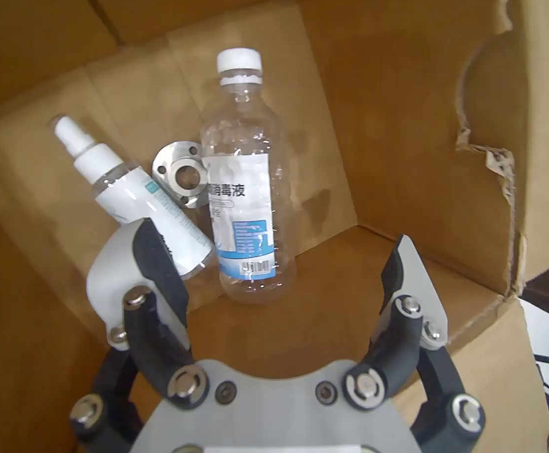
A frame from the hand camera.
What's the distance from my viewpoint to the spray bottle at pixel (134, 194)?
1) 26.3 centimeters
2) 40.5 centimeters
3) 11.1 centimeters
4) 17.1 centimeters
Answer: 4
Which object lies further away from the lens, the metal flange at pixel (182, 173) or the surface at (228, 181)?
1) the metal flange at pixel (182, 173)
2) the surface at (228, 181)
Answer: 1
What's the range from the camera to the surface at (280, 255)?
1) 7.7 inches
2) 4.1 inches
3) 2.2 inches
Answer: 1
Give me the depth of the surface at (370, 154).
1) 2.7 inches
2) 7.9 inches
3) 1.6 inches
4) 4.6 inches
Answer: 2
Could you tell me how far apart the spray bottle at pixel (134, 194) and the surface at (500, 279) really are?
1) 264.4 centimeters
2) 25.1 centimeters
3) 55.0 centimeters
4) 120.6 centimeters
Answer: 2
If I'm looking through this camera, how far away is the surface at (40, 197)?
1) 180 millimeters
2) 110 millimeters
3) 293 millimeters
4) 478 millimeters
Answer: 1
